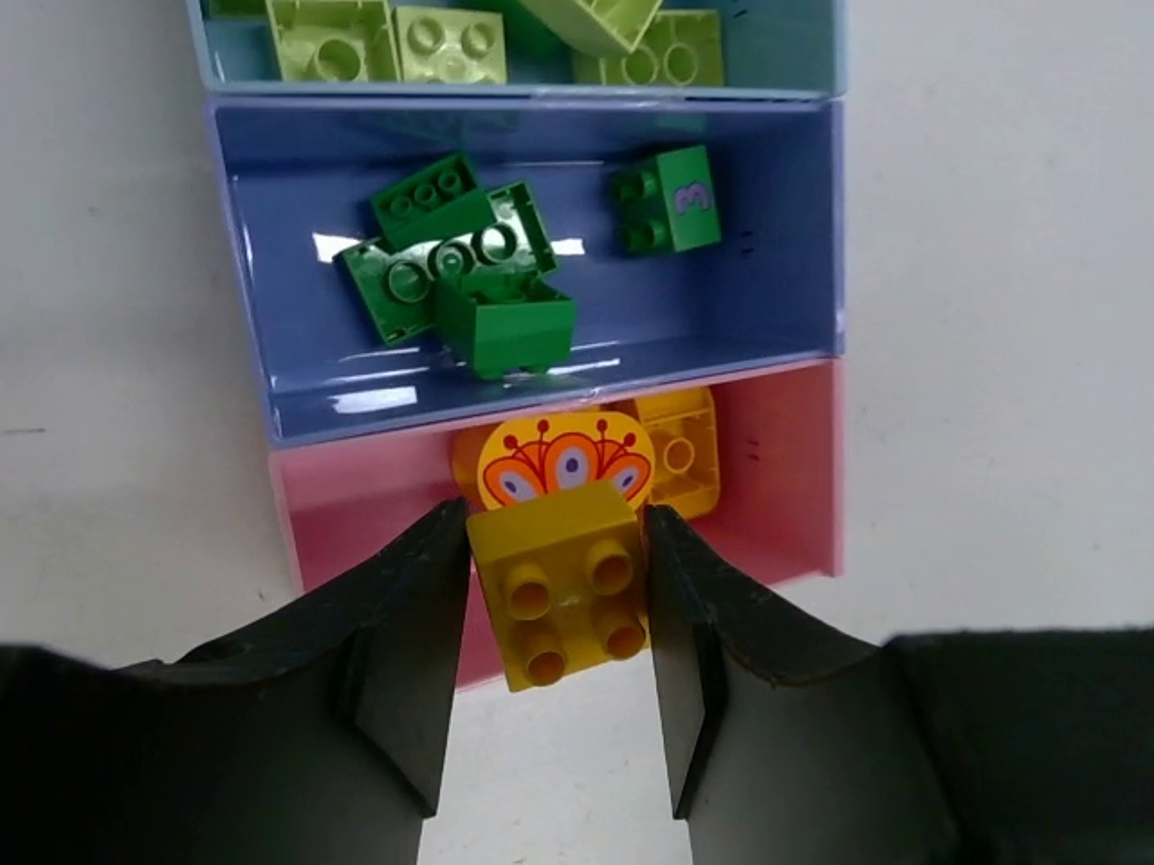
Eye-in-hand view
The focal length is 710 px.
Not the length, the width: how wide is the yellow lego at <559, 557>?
0.031 m
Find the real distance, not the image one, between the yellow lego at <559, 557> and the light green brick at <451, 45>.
0.156 m
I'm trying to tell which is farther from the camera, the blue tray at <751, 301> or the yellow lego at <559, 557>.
The blue tray
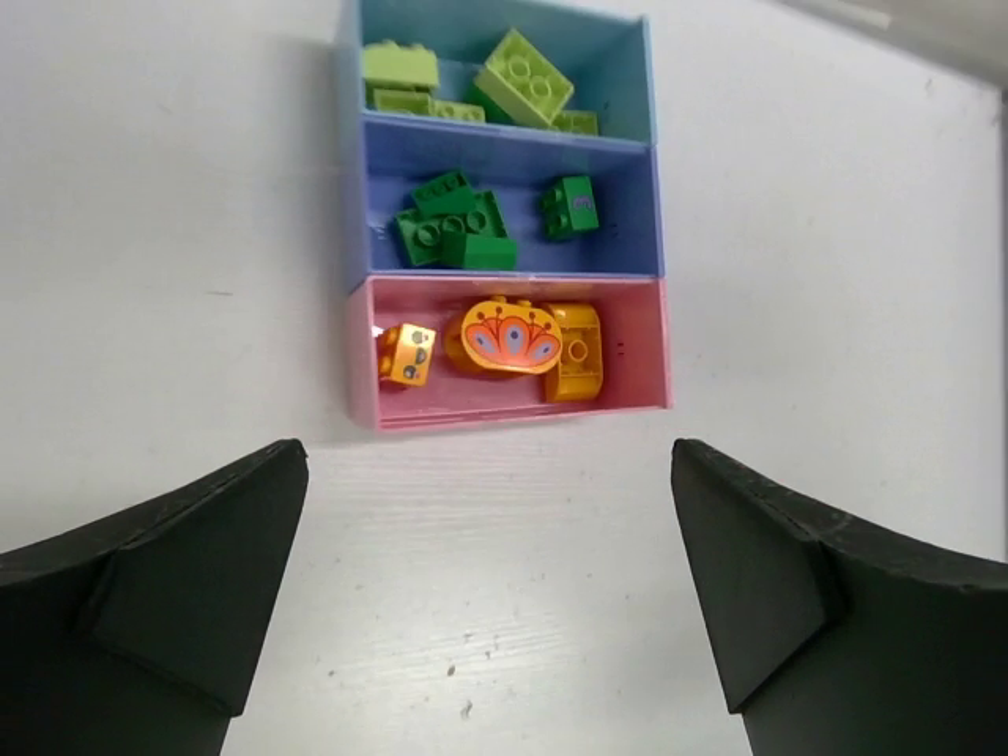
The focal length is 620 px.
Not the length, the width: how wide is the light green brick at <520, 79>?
0.049 m
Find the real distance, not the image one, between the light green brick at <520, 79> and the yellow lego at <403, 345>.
0.165 m
